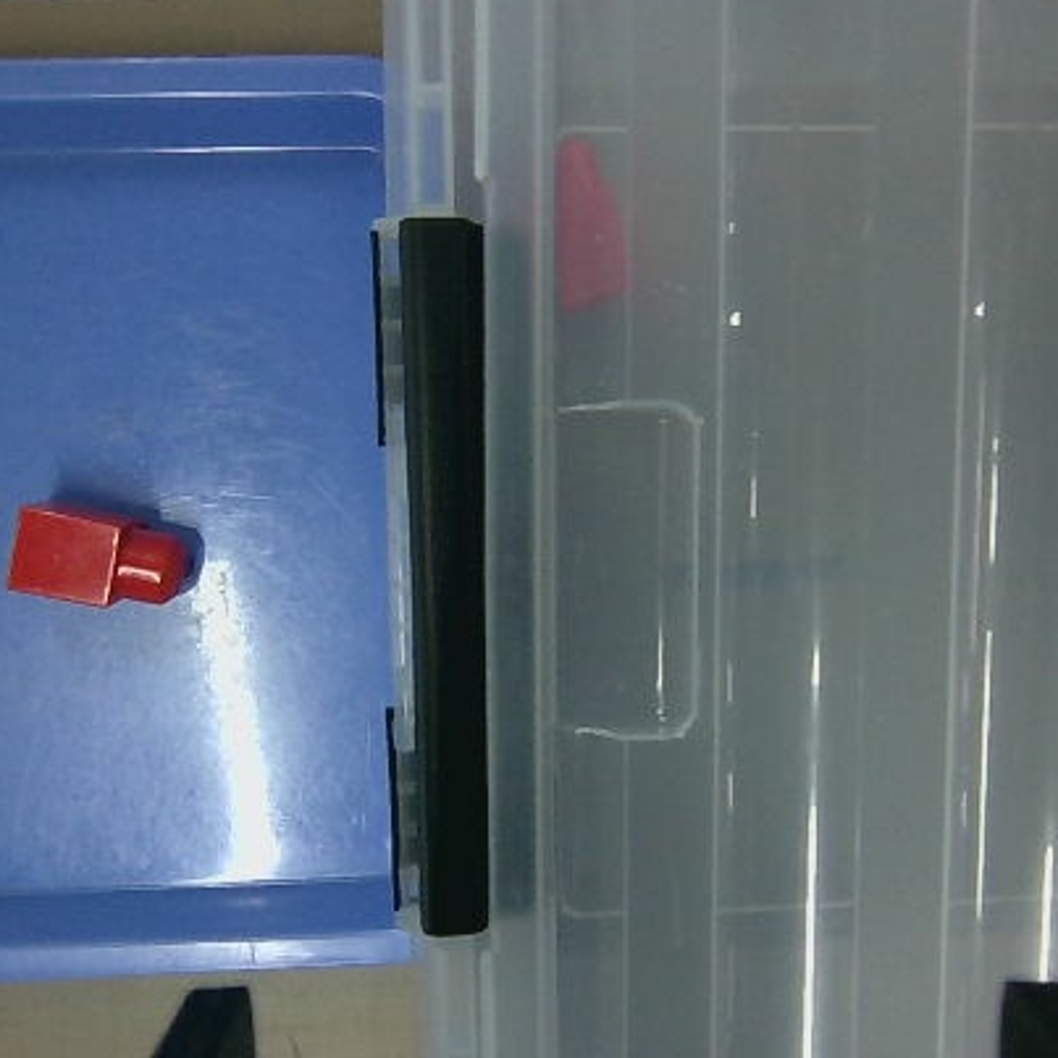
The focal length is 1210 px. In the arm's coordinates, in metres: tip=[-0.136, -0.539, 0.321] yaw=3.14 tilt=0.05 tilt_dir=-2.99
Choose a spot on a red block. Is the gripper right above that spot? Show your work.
Red block: pixel (74, 555)
Spot straight below the gripper: (536, 625)
Gap right in the image: about -0.166 m
Gap up in the image: about 0.034 m
Image right, in the arm's axes = (cos(yaw), sin(yaw)) = (cos(3.14), sin(3.14)) = (-1.000, 0.002)
Image up, in the arm's axes = (-sin(yaw), cos(yaw)) = (-0.002, -1.000)
Move = gap right * image right + gap up * image up = -0.166 * (-1.000, 0.002) + 0.034 * (-0.002, -1.000) = (0.166, -0.034) m
Target = tip + move = (-0.136, -0.539) + (0.166, -0.034) = (0.030, -0.573) m
Length of the move = sqrt(0.166^2 + (-0.034)^2) = 0.169 m
Lined up (within 0.02 m)? 0.169 >= 0.02, so no
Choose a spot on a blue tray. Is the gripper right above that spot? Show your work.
Blue tray: pixel (11, 284)
Spot straight below the gripper: (536, 625)
Gap right in the image: about -0.194 m
Gap up in the image: about 0.133 m
Image right, in the arm's axes = (cos(yaw), sin(yaw)) = (cos(3.14), sin(3.14)) = (-1.000, 0.002)
Image up, in the arm's axes = (-sin(yaw), cos(yaw)) = (-0.002, -1.000)
Move = gap right * image right + gap up * image up = -0.194 * (-1.000, 0.002) + 0.133 * (-0.002, -1.000) = (0.194, -0.133) m
Target = tip + move = (-0.136, -0.539) + (0.194, -0.133) = (0.058, -0.672) m
Length of the move = sqrt(0.194^2 + (-0.133)^2) = 0.235 m
Lined up (within 0.02 m)? 0.235 >= 0.02, so no
